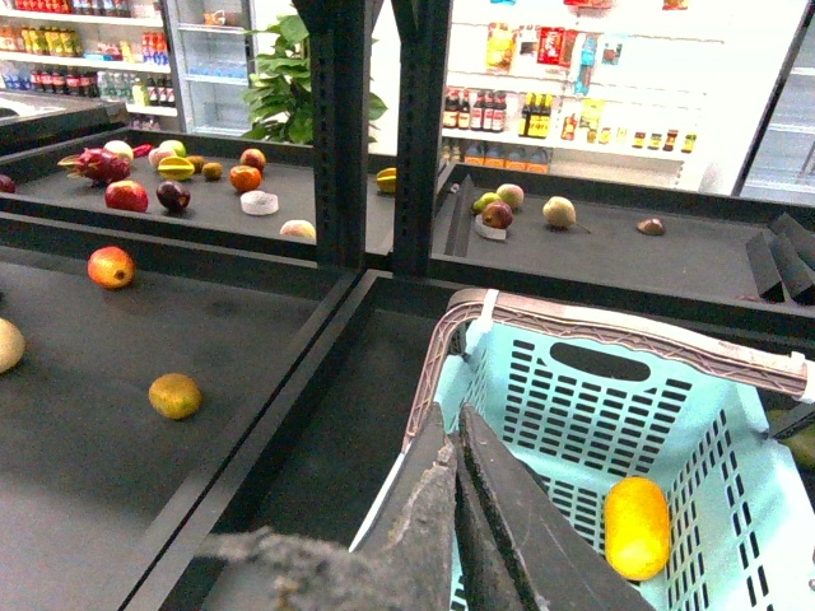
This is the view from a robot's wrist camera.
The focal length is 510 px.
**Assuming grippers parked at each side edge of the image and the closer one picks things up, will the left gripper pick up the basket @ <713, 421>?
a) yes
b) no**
b)

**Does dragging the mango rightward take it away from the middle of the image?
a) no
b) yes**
b)

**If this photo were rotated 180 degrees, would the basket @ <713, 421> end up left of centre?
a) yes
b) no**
a)

